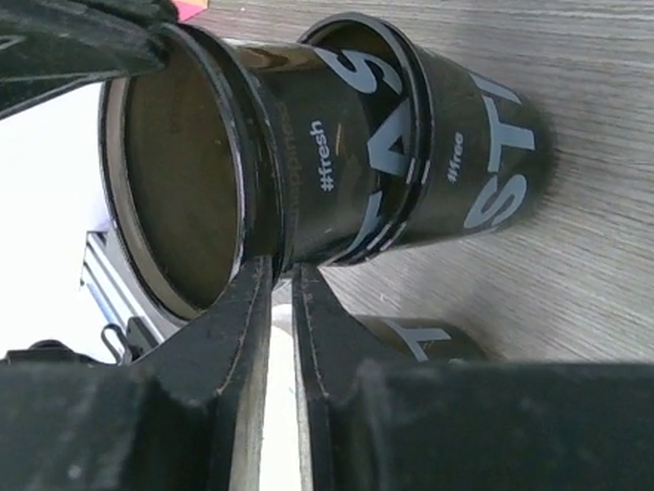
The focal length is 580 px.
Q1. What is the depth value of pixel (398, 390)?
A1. 1.4 inches

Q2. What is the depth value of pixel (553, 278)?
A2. 9.7 inches

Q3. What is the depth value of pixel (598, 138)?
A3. 9.1 inches

